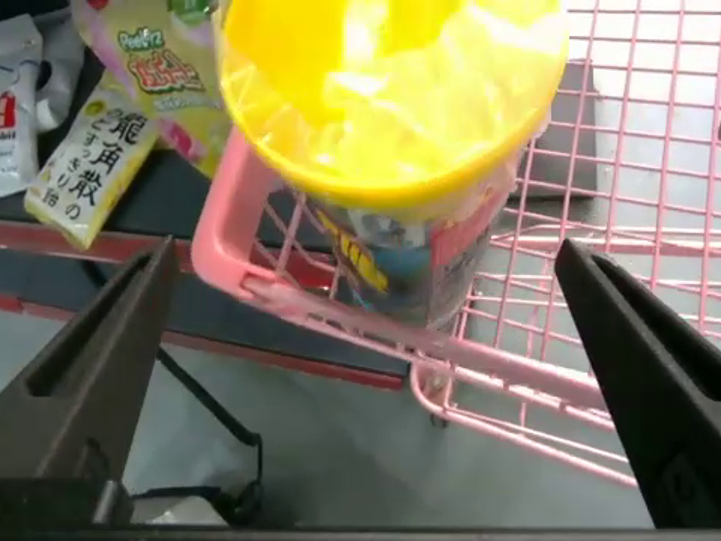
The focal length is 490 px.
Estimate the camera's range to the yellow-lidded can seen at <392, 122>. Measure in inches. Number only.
3.4
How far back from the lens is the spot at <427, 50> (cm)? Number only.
8.7
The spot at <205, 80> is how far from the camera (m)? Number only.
0.341
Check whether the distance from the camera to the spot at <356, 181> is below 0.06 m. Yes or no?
No.
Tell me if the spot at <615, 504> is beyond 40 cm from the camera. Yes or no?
Yes.
